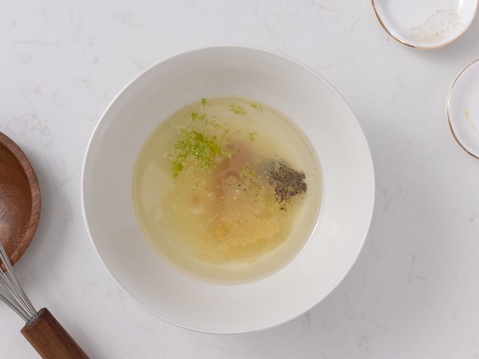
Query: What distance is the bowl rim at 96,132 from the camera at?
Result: 10.4 inches
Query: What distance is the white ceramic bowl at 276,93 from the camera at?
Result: 11.9 inches
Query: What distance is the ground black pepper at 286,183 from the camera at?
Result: 13.1 inches
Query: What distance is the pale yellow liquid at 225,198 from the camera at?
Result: 13.1 inches
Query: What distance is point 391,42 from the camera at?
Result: 12.5 inches
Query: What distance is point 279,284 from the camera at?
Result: 12.0 inches
